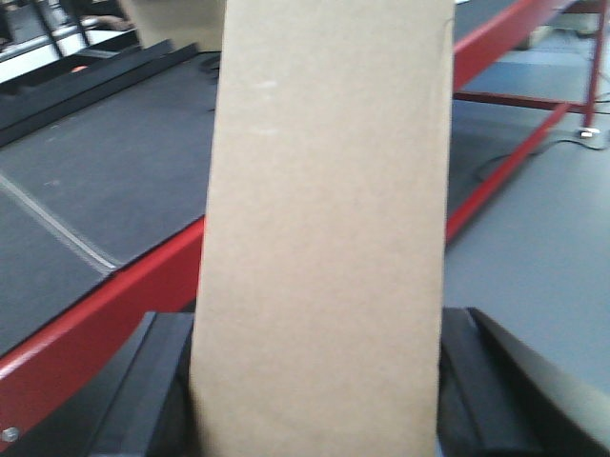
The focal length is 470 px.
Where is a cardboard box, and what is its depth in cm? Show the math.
Position in the image: (323, 239)
Edges: (205, 222), (443, 233)
Size in pixels = √((443 - 205)² + (233 - 222)²) = 238 px
Physical size ≈ 4.7 cm
Distance = focal length × physical size / size in pixels = 470 × 4.7 / 238 = 9.3 cm
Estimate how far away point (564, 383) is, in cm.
7.4
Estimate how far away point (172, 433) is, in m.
0.076
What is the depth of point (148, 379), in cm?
8.1
